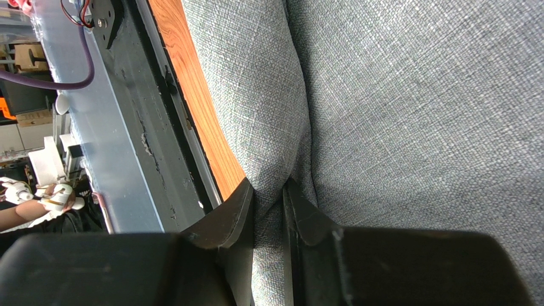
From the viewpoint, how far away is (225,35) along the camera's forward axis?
11.3 cm

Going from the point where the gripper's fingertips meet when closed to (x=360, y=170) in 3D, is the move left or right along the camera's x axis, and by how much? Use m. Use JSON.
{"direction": "right", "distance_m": 0.043}

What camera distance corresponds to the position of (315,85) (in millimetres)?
132

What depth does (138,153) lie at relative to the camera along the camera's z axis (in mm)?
340

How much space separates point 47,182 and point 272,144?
39.12 inches

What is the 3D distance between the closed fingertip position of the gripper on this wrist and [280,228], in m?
0.028

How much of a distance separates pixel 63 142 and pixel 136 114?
57.1 cm

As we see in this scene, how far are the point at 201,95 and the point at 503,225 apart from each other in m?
0.189

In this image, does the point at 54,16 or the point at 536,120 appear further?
the point at 54,16

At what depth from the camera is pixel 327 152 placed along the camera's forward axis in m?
0.137

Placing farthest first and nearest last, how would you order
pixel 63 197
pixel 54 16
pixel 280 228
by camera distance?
1. pixel 63 197
2. pixel 54 16
3. pixel 280 228

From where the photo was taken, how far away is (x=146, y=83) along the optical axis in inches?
10.92

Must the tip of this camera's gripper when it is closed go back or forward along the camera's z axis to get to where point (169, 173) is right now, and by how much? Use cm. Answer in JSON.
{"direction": "forward", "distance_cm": 13.9}

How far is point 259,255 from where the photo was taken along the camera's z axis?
13.2 cm

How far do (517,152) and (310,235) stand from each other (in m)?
0.071

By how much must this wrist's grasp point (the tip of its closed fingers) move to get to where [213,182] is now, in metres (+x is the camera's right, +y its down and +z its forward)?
(-0.051, 0.012, 0.108)

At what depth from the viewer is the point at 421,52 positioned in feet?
0.315

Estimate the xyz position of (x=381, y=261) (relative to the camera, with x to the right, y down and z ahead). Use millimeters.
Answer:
(13, 13, 31)

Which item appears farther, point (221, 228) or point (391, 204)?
point (391, 204)

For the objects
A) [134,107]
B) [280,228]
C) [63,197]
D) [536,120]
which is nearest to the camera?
[536,120]

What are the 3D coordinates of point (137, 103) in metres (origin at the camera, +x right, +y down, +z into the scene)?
(-0.146, -0.054, 0.306)

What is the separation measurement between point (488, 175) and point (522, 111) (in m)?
0.022

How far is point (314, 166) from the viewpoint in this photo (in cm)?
14.5

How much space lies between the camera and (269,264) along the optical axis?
0.133 metres

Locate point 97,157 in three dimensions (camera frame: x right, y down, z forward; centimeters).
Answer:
(-33.8, 1.1, 53.9)

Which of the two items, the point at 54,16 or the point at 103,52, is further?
the point at 54,16
